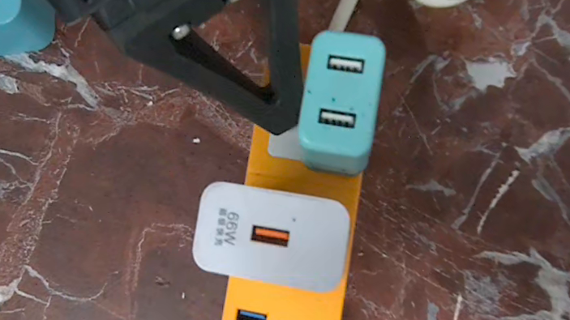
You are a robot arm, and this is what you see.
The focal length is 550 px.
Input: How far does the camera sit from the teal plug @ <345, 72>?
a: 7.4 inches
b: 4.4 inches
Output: a
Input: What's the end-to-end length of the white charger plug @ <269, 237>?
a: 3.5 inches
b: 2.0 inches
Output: b
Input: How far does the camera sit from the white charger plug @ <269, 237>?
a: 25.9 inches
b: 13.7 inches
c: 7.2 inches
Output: c
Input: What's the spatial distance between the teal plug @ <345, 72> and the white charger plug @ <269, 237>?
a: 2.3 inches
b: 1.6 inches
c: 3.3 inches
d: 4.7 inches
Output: a
